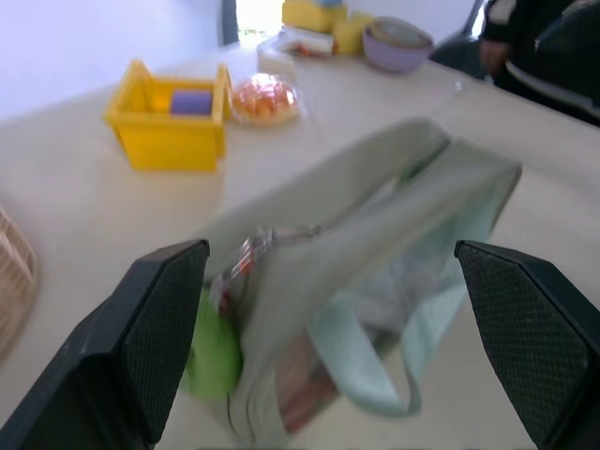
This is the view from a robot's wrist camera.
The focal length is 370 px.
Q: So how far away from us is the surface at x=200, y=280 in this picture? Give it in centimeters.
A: 9.5 centimeters
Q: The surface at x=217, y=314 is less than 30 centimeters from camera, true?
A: yes
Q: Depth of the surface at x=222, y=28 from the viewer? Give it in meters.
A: 0.921 meters
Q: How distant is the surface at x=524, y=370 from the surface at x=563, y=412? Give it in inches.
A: 0.4 inches
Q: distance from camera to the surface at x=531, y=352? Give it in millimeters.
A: 70 millimeters
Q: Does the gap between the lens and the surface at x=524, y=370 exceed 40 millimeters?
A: yes
